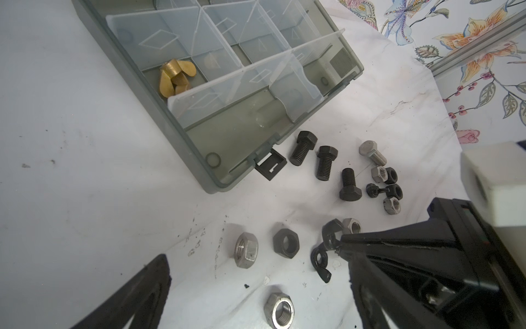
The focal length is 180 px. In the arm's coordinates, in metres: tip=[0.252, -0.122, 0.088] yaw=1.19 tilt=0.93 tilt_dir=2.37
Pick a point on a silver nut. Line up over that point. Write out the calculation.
Silver nut: at (278, 309)
Spot straight below the gripper: (216, 254)
Gap right in the picture ≈ 0.057 m
Gap up in the picture ≈ -0.044 m
Picture right, in the arm's axes = (cos(yaw), sin(yaw)) = (cos(1.19), sin(1.19)) = (0.372, 0.928)
Picture up, in the arm's axes = (-sin(yaw), cos(yaw)) = (-0.928, 0.372)
Move = gap right × picture right + gap up × picture up = 0.057 × (0.372, 0.928) + (-0.044) × (-0.928, 0.372) = (0.062, 0.037) m
Goal = tip + move = (0.252, -0.122) + (0.062, 0.037) = (0.314, -0.085) m
Distance to move = √(0.062² + 0.037²) = 0.072 m
Already lined up (within 0.02 m)? 0.072 ≥ 0.02, so no
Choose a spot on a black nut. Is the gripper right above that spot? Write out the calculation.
Black nut: at (287, 251)
Spot straight below the gripper: (216, 254)
Gap right in the picture ≈ 0.068 m
Gap up in the picture ≈ -0.001 m
Picture right, in the arm's axes = (cos(yaw), sin(yaw)) = (cos(1.19), sin(1.19)) = (0.372, 0.928)
Picture up, in the arm's axes = (-sin(yaw), cos(yaw)) = (-0.928, 0.372)
Move = gap right × picture right + gap up × picture up = 0.068 × (0.372, 0.928) + (-0.001) × (-0.928, 0.372) = (0.026, 0.063) m
Goal = tip + move = (0.252, -0.122) + (0.026, 0.063) = (0.278, -0.059) m
Distance to move = √(0.026² + 0.063²) = 0.068 m
Lined up (within 0.02 m)? 0.068 ≥ 0.02, so no
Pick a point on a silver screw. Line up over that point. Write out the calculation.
Silver screw: at (368, 150)
Spot straight below the gripper: (216, 254)
Gap right in the picture ≈ 0.232 m
Gap up in the picture ≈ 0.132 m
Picture right, in the arm's axes = (cos(yaw), sin(yaw)) = (cos(1.19), sin(1.19)) = (0.372, 0.928)
Picture up, in the arm's axes = (-sin(yaw), cos(yaw)) = (-0.928, 0.372)
Move = gap right × picture right + gap up × picture up = 0.232 × (0.372, 0.928) + 0.132 × (-0.928, 0.372) = (-0.036, 0.264) m
Goal = tip + move = (0.252, -0.122) + (-0.036, 0.264) = (0.216, 0.142) m
Distance to move = √((-0.036)² + 0.264²) = 0.266 m
Already lined up (within 0.02 m)? 0.266 ≥ 0.02, so no
